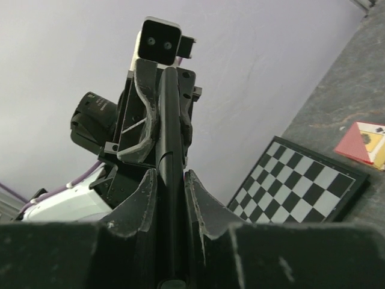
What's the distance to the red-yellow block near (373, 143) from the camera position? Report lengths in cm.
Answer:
41 cm
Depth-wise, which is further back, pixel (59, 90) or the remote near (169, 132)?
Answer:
pixel (59, 90)
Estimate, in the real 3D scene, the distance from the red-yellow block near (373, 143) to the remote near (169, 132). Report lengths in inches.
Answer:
15 in
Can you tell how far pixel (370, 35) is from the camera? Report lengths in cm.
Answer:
60 cm
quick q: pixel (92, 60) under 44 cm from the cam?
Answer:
no
